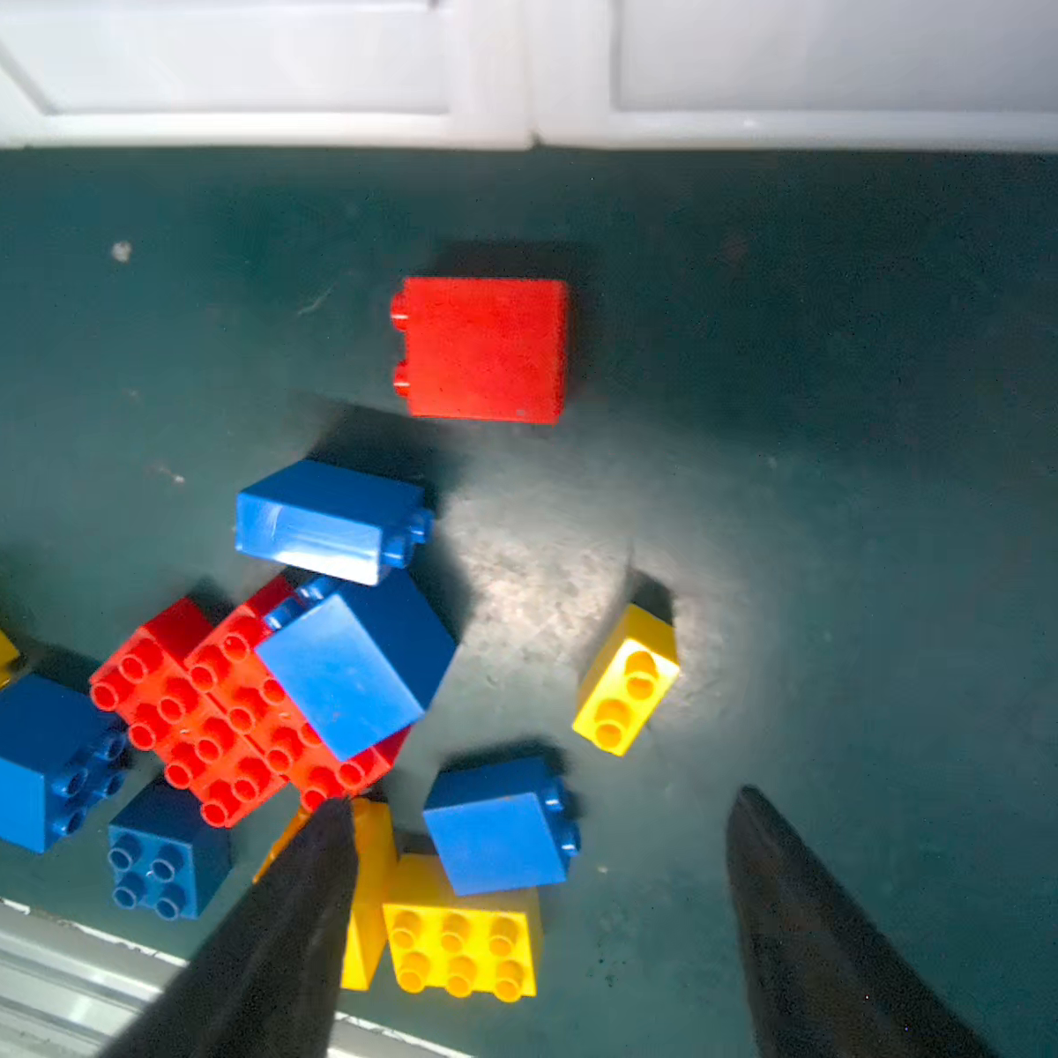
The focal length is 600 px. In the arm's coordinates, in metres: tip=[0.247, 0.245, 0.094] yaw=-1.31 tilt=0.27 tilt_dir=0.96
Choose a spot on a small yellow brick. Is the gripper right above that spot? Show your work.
Small yellow brick: pixel (626, 681)
Where the gripper would land: (568, 601)
Gap right in the picture ≈ 0.017 m
Gap up in the picture ≈ -0.010 m
Picture right, in the arm's axes = (cos(yaw), sin(yaw)) = (cos(-1.31), sin(-1.31)) = (0.258, -0.966)
Picture up, in the arm's axes = (-sin(yaw), cos(yaw)) = (0.966, 0.258)
Move = gap right × picture right + gap up × picture up = 0.017 × (0.258, -0.966) + (-0.010) × (0.966, 0.258) = (-0.005, -0.019) m
New position = tip + move = (0.247, 0.245) + (-0.005, -0.019) = (0.242, 0.226) m
Length of the move = √((-0.005)² + (-0.019)²) = 0.01965 m
Lined up (within 0.02 m)? 0.01965 < 0.02, so yes
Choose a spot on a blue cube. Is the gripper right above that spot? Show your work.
Blue cube: pixel (31, 761)
Where the gripper would land: (568, 601)
Gap right in the picture ≈ -0.165 m
Gap up in the picture ≈ -0.050 m
Picture right, in the arm's axes = (cos(yaw), sin(yaw)) = (cos(-1.31), sin(-1.31)) = (0.258, -0.966)
Picture up, in the arm's axes = (-sin(yaw), cos(yaw)) = (0.966, 0.258)
Move = gap right × picture right + gap up × picture up = -0.165 × (0.258, -0.966) + (-0.050) × (0.966, 0.258) = (-0.091, 0.146) m
New position = tip + move = (0.247, 0.245) + (-0.091, 0.146) = (0.156, 0.391) m
Length of the move = √((-0.091)² + 0.146²) = 0.172 m
Lined up (within 0.02 m)? 0.172 ≥ 0.02, so no
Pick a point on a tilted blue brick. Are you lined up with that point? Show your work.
Tilted blue brick: pixel (350, 673)
Where the gripper would land: (568, 601)
Gap right in the picture ≈ -0.054 m
Gap up in the picture ≈ -0.008 m
Picture right, in the arm's axes = (cos(yaw), sin(yaw)) = (cos(-1.31), sin(-1.31)) = (0.258, -0.966)
Picture up, in the arm's axes = (-sin(yaw), cos(yaw)) = (0.966, 0.258)
Move = gap right × picture right + gap up × picture up = -0.054 × (0.258, -0.966) + (-0.008) × (0.966, 0.258) = (-0.022, 0.050) m
New position = tip + move = (0.247, 0.245) + (-0.022, 0.050) = (0.225, 0.295) m
Length of the move = √((-0.022)² + 0.050²) = 0.055 m
Lined up (within 0.02 m)? 0.055 ≥ 0.02, so no
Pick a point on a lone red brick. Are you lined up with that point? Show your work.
Lone red brick: pixel (482, 349)
Where the gripper would land: (568, 601)
Gap right in the picture ≈ -0.020 m
Gap up in the picture ≈ 0.068 m
Picture right, in the arm's axes = (cos(yaw), sin(yaw)) = (cos(-1.31), sin(-1.31)) = (0.258, -0.966)
Picture up, in the arm's axes = (-sin(yaw), cos(yaw)) = (0.966, 0.258)
Move = gap right × picture right + gap up × picture up = -0.020 × (0.258, -0.966) + 0.068 × (0.966, 0.258) = (0.061, 0.037) m
New position = tip + move = (0.247, 0.245) + (0.061, 0.037) = (0.308, 0.282) m
Length of the move = √(0.061² + 0.037²) = 0.071 m
Lined up (within 0.02 m)? 0.071 ≥ 0.02, so no
